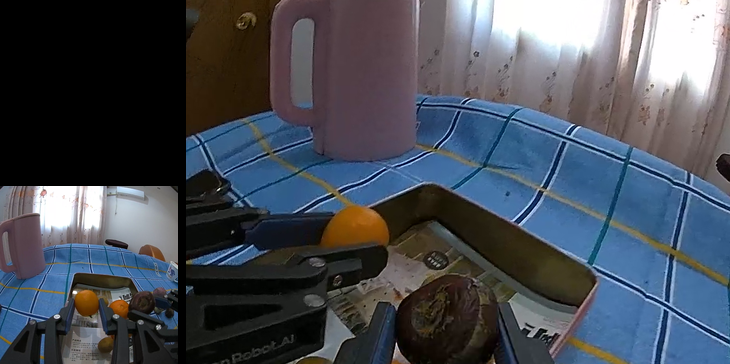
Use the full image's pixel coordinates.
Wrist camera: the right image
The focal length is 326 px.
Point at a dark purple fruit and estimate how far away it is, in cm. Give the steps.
Pixel: (446, 332)
Edges: (403, 357), (497, 308)
Size in the image = √((497 − 403)² + (357 − 308)²) = 106 px
Actual size ≈ 3.6 cm
Depth = focal length × actual size ÷ size in the image = 326 × 3.6 ÷ 106 = 11.1 cm
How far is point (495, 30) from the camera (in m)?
0.913
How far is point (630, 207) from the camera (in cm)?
29.6
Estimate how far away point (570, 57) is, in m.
1.055
